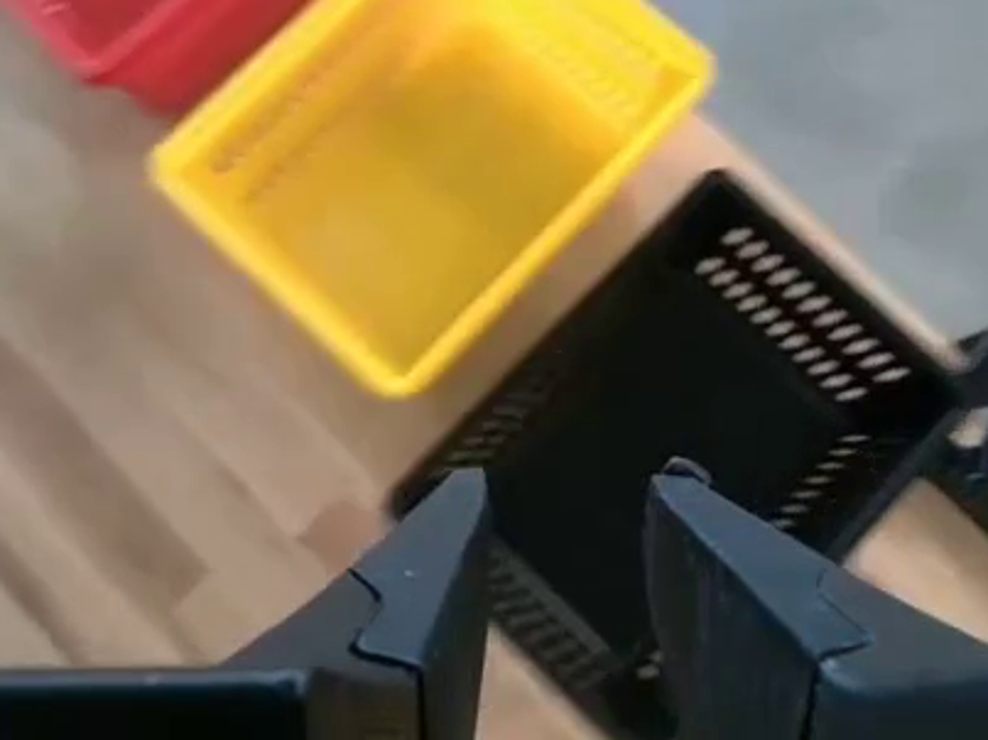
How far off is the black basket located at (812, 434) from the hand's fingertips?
Roughly 23.9 cm.
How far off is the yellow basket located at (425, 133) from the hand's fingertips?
Roughly 27.6 cm.
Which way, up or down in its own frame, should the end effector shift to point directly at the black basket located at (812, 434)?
Down.
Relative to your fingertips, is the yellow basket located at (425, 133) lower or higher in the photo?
Higher.
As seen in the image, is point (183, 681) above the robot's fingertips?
No.
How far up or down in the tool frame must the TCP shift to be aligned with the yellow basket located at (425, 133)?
2.8 cm up.
